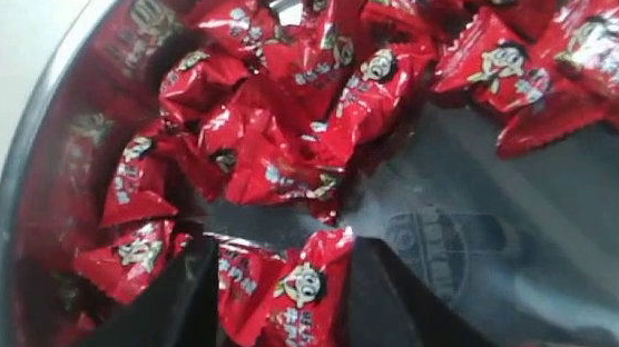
### Which direction, left or right, in the image should the red candies at [294, 299] be carried to place it onto the stamp at [436, 255]?
right

### To slide the stamp at [436, 255] away from the centre of the photo, which side of it should I push, right or left?
left

